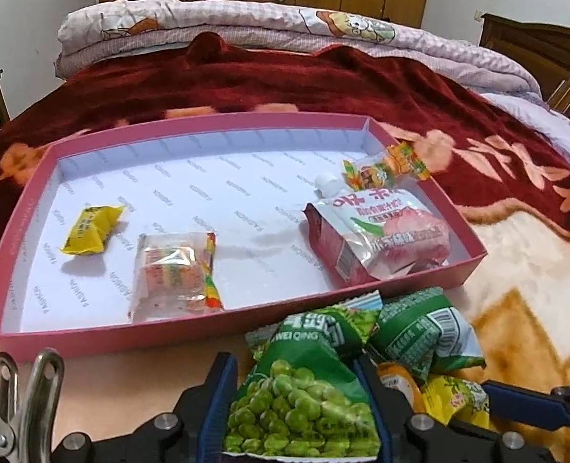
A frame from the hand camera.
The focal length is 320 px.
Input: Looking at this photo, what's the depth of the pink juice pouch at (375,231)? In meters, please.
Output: 0.153 m
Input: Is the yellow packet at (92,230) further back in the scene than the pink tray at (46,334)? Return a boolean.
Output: True
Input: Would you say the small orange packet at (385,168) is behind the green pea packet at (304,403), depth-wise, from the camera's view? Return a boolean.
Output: True
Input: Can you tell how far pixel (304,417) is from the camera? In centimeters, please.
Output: 7.7 cm
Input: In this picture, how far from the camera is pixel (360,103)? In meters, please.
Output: 0.439 m
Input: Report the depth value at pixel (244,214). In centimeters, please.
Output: 20.1 cm
